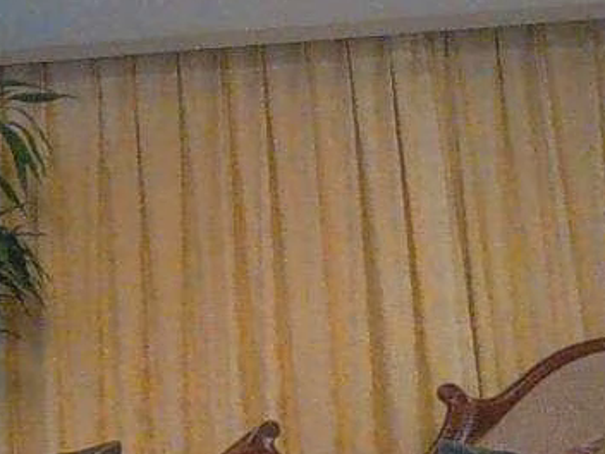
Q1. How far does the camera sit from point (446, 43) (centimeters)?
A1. Point (446, 43) sits about 287.0 cm away.

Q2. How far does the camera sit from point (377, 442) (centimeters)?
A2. Point (377, 442) sits about 251.1 cm away.

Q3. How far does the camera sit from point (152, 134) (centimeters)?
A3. Point (152, 134) sits about 272.2 cm away.

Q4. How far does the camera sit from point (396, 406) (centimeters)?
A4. Point (396, 406) sits about 250.8 cm away.

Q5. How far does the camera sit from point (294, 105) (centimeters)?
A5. Point (294, 105) sits about 276.3 cm away.

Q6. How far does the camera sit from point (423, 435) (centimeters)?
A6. Point (423, 435) sits about 246.7 cm away.

